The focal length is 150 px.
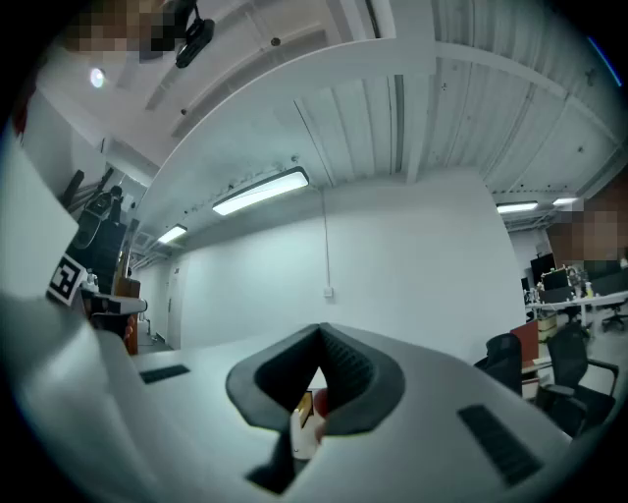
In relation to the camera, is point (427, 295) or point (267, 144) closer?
point (427, 295)

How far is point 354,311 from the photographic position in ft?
4.099

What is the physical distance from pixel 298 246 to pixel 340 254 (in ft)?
1.662

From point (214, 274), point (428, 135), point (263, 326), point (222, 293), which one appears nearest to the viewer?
point (428, 135)

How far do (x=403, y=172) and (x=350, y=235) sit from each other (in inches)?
40.02

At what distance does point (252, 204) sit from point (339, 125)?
1597 millimetres

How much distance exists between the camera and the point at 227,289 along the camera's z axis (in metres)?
1.914

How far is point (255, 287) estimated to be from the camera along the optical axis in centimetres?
173.0

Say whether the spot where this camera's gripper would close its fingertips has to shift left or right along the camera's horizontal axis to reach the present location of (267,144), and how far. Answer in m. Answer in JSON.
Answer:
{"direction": "left", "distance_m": 0.477}

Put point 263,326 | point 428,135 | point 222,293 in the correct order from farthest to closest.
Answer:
point 222,293, point 263,326, point 428,135

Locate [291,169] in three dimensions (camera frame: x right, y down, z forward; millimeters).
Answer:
(-217, -687, 1145)

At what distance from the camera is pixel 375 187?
1551mm

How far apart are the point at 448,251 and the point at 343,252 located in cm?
99.6

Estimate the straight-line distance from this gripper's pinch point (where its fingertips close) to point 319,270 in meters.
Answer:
1.397

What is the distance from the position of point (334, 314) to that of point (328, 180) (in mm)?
1509

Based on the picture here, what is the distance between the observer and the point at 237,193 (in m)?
1.343

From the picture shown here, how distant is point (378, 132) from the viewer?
109.3 cm

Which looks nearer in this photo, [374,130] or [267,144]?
[374,130]

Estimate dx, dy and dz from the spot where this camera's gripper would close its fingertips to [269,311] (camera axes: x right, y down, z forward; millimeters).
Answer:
(-539, 636, 1454)

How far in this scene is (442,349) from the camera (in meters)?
0.870

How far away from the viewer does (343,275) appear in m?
1.387

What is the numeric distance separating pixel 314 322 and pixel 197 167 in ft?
7.034

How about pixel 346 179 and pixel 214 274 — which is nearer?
pixel 346 179

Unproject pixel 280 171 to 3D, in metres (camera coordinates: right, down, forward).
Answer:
(-0.417, -0.886, 1.504)

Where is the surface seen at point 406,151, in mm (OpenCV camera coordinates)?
(934, -1042, 1242)

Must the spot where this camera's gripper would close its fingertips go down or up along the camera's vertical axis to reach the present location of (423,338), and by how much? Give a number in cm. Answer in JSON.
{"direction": "down", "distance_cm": 67.0}

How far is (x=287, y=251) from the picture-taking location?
1712 mm
